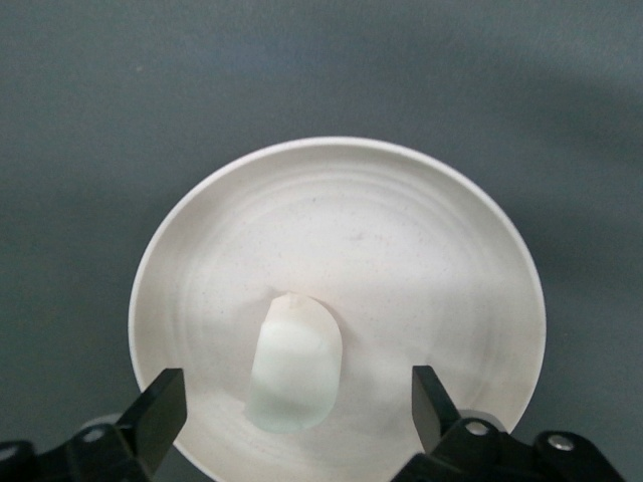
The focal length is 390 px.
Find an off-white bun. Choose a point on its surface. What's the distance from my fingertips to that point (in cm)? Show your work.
Where the fingertips would meet: at (300, 392), depth ~ 16.4 cm
Off-white bun: at (296, 367), depth ~ 18.8 cm
Forward = object depth - fingertip depth = 18.8 - 16.4 = 2.4 cm
Right of the fingertips ~ -0.3 cm
Down from the fingertips ~ -0.4 cm
Distance = sqrt(forward**2 + right**2 + down**2) = sqrt(2.4**2 + (-0.3)**2 + (-0.4)**2) = 2.5 cm
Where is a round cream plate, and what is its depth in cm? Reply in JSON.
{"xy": [352, 231], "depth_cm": 19.6}
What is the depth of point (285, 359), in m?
0.19
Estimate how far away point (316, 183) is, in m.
0.19
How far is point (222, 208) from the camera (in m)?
0.18
